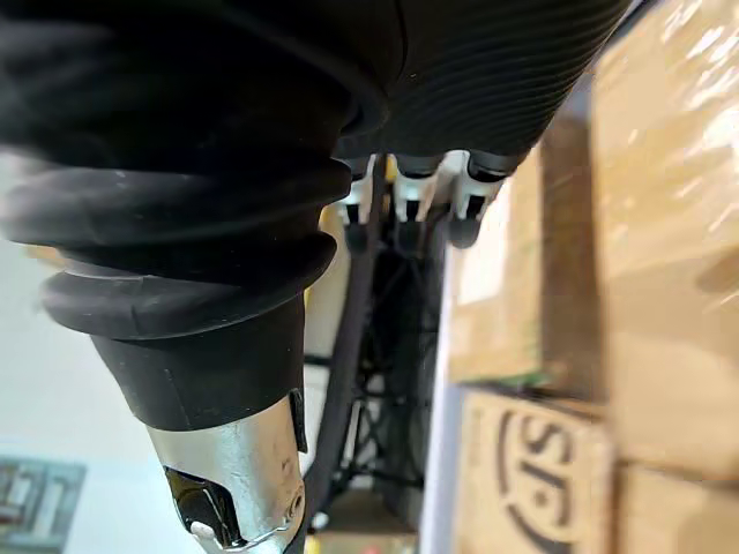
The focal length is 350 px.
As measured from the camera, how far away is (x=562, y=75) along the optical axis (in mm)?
71

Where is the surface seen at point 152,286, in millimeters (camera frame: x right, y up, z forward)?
(-33, 1, 55)

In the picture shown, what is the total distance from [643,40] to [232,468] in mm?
216

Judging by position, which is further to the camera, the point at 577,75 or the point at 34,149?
the point at 577,75

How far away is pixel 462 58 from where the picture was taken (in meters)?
0.063

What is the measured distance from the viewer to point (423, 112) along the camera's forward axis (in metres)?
0.079

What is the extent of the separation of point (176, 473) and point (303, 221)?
7.2 cm

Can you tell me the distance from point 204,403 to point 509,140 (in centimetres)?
9.8

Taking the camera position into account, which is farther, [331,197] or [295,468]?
[295,468]

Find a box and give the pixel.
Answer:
(658, 230)

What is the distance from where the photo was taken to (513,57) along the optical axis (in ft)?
0.209

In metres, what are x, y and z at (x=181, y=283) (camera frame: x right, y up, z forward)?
(-0.028, 0.001, 0.056)

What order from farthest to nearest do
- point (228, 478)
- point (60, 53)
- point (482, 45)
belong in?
point (228, 478) → point (482, 45) → point (60, 53)

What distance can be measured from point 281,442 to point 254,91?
79mm

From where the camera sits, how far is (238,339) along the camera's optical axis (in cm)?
6.9

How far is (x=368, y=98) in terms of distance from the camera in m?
0.061

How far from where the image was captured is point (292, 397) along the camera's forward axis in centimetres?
8.7

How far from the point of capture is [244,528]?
0.304ft
